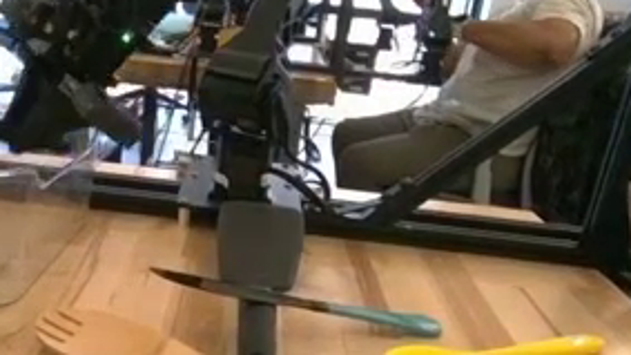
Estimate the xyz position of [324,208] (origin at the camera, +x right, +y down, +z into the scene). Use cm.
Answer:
(0.7, 3.3, 77.2)

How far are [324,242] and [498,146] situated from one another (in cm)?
19.3

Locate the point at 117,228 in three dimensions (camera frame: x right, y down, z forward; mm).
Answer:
(-195, 49, 693)

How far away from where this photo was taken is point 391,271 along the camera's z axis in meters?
0.697

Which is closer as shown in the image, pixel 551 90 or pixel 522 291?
pixel 522 291

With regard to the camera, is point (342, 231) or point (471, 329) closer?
point (471, 329)

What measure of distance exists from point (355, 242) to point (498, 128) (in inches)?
6.92

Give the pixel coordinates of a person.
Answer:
(525, 32)

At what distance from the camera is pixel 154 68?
193.7cm

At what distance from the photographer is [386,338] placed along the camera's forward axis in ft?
1.818

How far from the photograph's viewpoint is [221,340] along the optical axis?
504mm

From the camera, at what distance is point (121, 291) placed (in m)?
0.556

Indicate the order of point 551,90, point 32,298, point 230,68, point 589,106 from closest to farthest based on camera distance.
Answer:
point 32,298 < point 230,68 < point 551,90 < point 589,106

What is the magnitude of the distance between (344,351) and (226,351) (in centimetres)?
8.7

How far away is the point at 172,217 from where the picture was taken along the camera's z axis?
748mm

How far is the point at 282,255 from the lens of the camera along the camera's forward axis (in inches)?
24.45

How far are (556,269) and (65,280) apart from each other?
0.483 m

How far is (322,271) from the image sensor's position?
66.9cm
